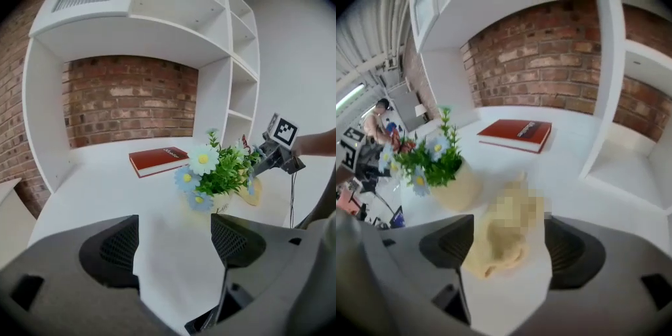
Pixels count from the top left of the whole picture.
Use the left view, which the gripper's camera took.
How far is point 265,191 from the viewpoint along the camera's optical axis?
0.265 meters

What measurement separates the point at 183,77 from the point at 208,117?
32.7cm

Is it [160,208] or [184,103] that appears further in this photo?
[184,103]

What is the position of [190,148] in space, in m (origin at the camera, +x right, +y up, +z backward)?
(0.146, 0.135, -0.646)

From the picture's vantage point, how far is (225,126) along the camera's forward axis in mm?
383

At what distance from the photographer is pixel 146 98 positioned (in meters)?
0.482

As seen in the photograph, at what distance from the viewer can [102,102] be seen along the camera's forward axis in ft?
1.344

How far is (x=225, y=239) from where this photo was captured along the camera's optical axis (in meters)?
0.059

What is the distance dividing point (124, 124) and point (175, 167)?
37.7 centimetres

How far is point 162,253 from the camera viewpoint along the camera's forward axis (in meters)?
0.143

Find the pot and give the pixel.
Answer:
(224, 199)

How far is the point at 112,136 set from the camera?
510 mm

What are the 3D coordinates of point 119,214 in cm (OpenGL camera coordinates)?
(-11.5, -10.9, -21.3)

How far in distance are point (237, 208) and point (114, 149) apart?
1.839ft

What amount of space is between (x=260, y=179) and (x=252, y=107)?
42.8cm

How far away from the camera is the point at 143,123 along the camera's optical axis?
0.544 m

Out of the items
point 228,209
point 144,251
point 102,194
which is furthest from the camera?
point 102,194

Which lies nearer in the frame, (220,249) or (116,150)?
(220,249)
